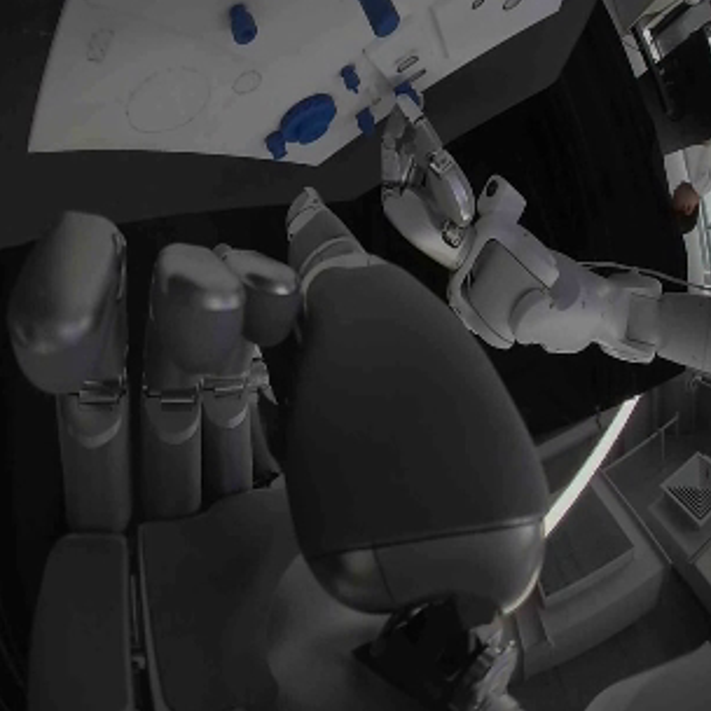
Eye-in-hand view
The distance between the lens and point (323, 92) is 25.7 cm.
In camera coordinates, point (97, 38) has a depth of 8.4 cm.
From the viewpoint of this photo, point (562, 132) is 119.1 cm away.
